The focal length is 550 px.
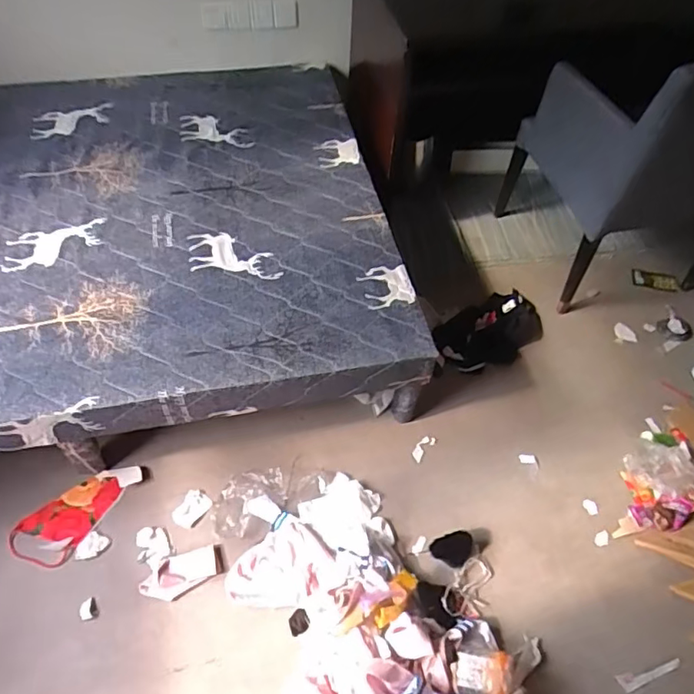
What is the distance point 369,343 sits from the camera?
1.458 meters

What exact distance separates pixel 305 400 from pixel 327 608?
1.671 ft

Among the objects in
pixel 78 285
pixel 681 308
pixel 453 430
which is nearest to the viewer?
pixel 78 285

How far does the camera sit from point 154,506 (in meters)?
1.522

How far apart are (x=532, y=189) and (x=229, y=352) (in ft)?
5.404

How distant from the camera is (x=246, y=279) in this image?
1578 millimetres

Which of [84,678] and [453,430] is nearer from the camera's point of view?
[84,678]

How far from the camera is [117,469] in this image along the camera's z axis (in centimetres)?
157.8

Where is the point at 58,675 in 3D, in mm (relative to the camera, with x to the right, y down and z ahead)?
(-680, 774, 1282)

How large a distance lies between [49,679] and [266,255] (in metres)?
1.204

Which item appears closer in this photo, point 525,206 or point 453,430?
point 453,430

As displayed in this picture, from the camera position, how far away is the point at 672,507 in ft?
5.068

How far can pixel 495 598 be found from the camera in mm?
1421

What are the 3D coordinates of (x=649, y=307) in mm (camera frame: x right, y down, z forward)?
(1161, -153, 2121)

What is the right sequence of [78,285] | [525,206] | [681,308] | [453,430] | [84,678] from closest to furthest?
[84,678], [78,285], [453,430], [681,308], [525,206]

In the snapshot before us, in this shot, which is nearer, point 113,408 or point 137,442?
point 113,408

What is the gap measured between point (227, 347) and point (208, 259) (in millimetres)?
327

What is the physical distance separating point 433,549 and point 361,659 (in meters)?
0.353

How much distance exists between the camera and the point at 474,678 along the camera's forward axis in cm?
122.5

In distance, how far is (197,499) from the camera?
153.8 centimetres

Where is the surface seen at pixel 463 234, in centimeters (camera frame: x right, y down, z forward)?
(48.5, -46.9, 231.8)

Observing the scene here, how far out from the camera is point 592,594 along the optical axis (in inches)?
56.42

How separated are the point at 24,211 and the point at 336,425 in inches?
47.20
